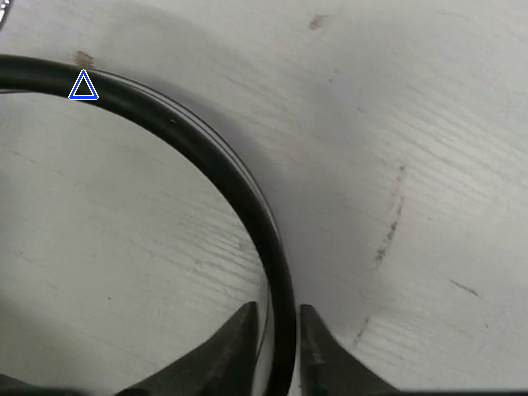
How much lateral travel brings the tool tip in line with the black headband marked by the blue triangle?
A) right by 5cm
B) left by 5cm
B) left by 5cm
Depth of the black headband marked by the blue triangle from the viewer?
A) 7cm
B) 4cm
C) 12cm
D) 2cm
C) 12cm
